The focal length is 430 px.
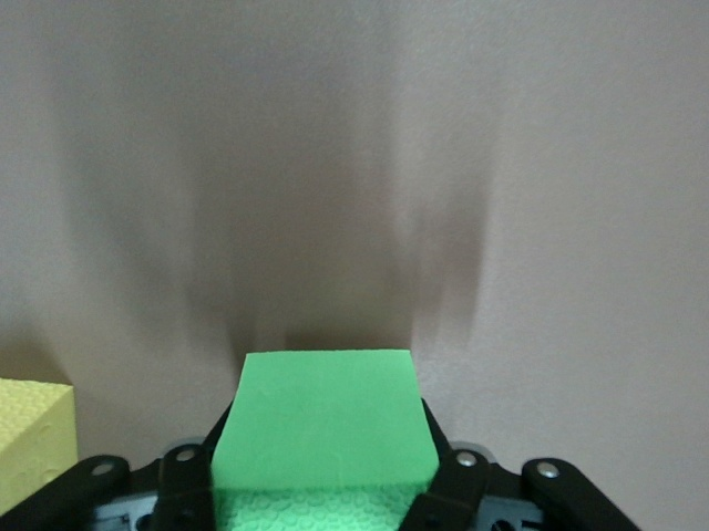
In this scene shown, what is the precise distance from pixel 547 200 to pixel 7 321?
204 mm

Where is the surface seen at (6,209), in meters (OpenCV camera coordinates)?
(-0.123, -0.021, 0.148)

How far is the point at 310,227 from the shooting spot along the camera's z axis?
0.497 ft

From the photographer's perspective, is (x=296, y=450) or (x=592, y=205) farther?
(x=592, y=205)

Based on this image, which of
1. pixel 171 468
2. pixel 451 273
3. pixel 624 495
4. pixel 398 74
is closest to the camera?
pixel 171 468

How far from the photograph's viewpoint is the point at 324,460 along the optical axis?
4.21 inches

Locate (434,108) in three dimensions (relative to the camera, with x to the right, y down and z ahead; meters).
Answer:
(0.025, -0.053, 0.140)

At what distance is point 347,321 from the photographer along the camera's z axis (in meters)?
0.162

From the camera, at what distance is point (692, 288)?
160 millimetres

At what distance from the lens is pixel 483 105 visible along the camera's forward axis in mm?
140

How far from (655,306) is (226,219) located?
163 mm

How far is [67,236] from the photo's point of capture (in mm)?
152

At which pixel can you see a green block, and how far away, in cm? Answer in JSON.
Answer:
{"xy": [322, 415], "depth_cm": 12.2}

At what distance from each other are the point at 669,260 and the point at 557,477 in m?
0.100

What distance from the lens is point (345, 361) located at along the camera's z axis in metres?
0.147

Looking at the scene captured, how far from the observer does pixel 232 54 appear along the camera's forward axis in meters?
0.134

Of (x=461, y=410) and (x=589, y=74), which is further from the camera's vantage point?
(x=461, y=410)

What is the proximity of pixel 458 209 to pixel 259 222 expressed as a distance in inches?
2.74
